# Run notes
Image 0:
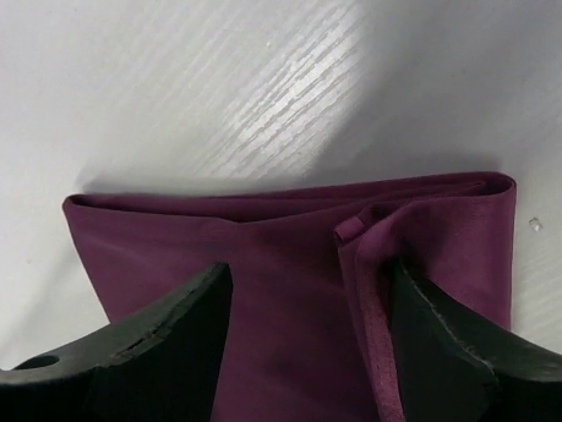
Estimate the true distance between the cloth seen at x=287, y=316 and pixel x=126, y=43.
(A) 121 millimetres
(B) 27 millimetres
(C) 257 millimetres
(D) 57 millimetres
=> A
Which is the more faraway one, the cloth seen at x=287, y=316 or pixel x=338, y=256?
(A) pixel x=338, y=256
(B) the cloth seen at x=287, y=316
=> B
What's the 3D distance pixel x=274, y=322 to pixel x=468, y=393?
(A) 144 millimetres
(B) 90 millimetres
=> A
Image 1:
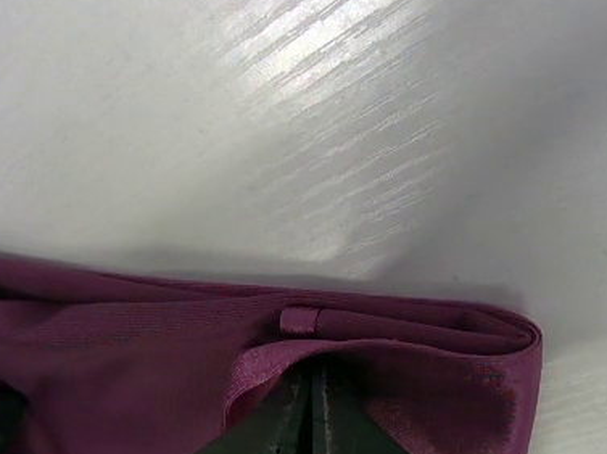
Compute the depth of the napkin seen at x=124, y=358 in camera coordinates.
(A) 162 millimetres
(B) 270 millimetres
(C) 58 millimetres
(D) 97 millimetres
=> A
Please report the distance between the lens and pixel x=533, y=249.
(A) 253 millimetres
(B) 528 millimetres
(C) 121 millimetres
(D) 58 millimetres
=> C
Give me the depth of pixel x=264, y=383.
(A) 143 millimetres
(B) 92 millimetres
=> A
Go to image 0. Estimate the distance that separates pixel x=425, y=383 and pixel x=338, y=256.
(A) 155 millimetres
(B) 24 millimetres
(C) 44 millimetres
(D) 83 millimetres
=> D
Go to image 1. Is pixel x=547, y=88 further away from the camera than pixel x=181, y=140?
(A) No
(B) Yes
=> A
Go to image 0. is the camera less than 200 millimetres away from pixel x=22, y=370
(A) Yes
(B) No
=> A
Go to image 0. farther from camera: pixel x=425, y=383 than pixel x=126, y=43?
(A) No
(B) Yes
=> A
